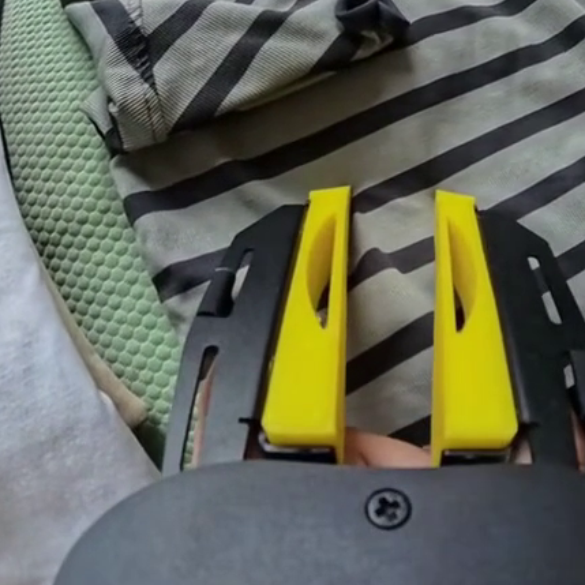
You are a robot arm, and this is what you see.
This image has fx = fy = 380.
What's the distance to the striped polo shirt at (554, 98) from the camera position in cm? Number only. 13.3
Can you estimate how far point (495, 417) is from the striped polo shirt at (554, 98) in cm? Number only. 15.8
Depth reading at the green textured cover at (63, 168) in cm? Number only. 16.2
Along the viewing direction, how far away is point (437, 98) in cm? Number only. 14.5
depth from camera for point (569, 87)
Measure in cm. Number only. 13.1
